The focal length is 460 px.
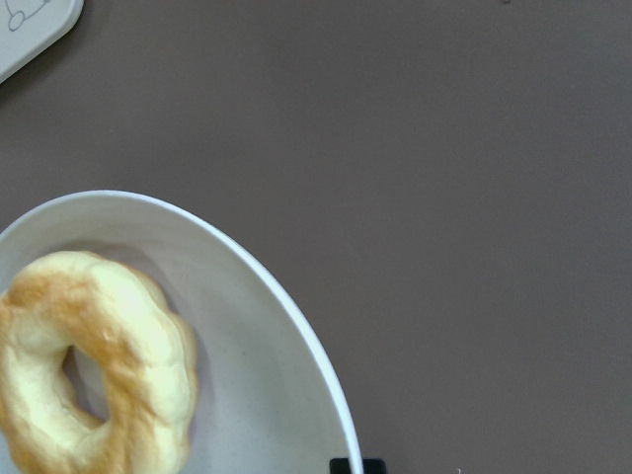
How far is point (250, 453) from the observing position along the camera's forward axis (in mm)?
189

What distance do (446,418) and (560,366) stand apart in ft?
0.212

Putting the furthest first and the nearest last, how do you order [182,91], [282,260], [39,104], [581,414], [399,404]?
[39,104]
[182,91]
[282,260]
[399,404]
[581,414]

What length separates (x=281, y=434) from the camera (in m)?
0.185

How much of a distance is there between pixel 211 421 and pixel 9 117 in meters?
0.318

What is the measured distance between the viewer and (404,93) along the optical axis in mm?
248

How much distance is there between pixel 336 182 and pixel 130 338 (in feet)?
0.464

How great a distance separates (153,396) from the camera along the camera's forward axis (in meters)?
0.174

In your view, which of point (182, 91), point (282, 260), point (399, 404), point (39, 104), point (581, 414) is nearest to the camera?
point (581, 414)

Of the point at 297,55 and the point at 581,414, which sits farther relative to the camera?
the point at 297,55

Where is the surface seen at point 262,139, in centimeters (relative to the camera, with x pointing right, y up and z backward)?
(-3.4, 5.9, -28.2)

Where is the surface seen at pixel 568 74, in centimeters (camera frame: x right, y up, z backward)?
(12.0, 7.7, -21.8)

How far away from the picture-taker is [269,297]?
18.8 cm

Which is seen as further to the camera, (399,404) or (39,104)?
(39,104)

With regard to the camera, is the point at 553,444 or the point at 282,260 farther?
the point at 282,260

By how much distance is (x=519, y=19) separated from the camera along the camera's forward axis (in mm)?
225

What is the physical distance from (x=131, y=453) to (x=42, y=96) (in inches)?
11.61

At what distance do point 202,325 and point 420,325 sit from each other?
12.0 centimetres

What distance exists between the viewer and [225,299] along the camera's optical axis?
190 mm

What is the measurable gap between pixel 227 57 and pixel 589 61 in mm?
201

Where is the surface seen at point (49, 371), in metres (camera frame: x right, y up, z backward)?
(-0.118, -0.060, -0.201)

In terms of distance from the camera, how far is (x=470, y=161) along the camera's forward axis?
23.7 cm

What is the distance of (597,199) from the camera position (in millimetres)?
216
